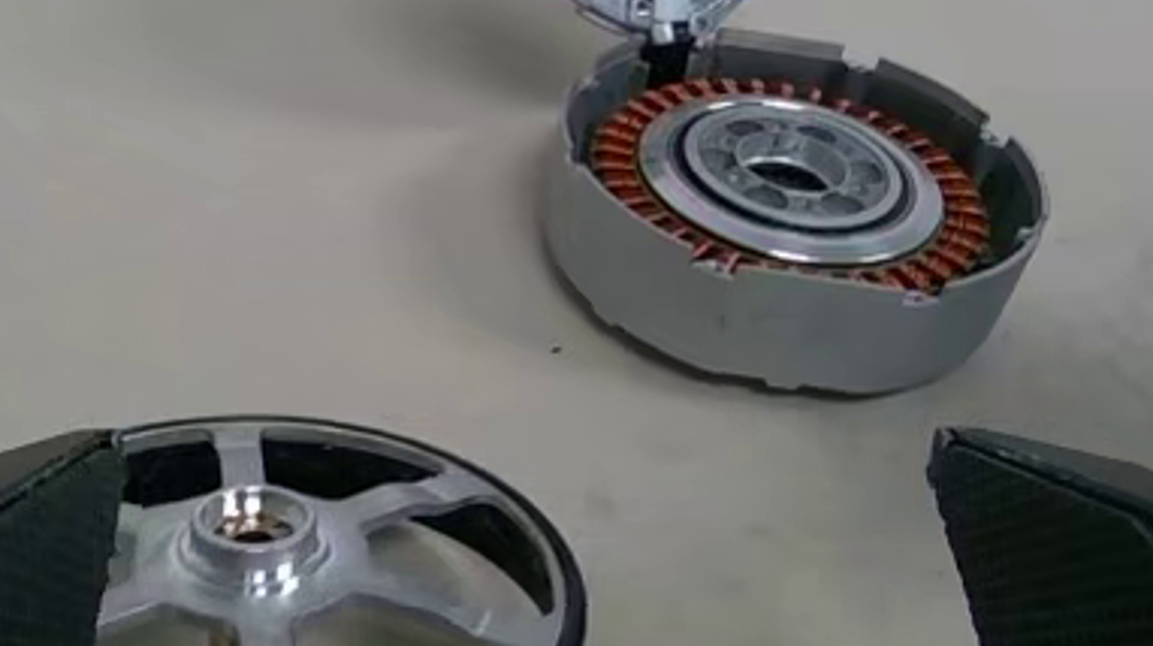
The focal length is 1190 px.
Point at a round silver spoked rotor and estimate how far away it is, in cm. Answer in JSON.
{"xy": [783, 176], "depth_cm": 22.7}
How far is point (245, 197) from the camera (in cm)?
24.5
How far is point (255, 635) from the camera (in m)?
0.139
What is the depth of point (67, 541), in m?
0.089
